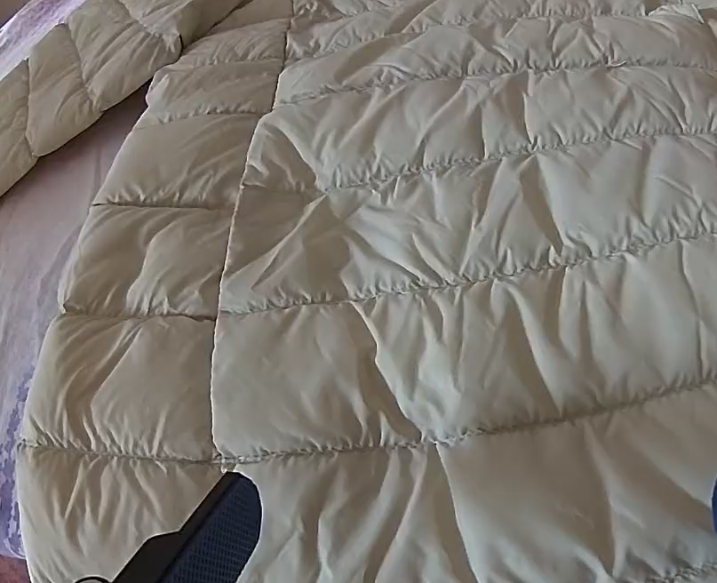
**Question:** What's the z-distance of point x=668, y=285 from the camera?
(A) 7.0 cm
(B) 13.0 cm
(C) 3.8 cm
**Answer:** B

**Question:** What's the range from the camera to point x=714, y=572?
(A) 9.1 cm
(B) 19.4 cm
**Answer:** A

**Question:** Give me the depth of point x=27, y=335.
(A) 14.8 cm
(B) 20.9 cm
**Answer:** B

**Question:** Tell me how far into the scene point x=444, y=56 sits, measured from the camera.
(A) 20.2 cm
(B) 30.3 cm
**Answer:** A

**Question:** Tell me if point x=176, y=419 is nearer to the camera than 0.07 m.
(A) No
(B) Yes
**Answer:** A

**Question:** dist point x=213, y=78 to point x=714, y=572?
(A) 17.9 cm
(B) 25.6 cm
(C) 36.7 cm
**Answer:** B

